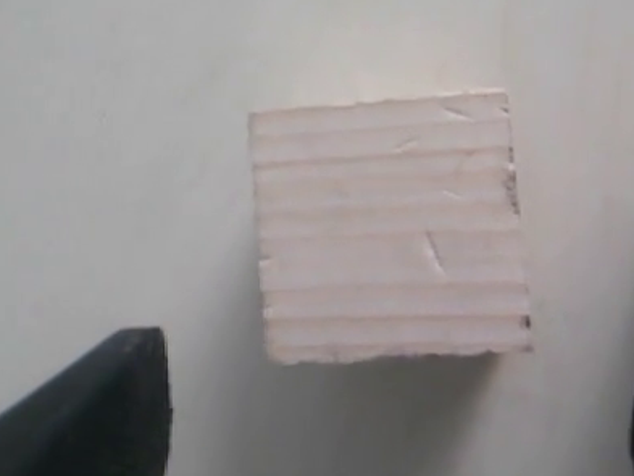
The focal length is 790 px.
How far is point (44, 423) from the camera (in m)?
0.087
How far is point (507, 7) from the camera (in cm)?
19.7
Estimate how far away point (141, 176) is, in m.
0.203
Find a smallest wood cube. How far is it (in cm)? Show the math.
Pixel: (389, 205)
Opposite edges: (260, 242), (518, 220)
Size in the image = √((518 − 260)² + (242 − 220)²) = 259 px
Real size ≈ 4.8 cm
Distance = focal length × real size / size in the image = 790 × 4.8 / 259 = 14.6 cm
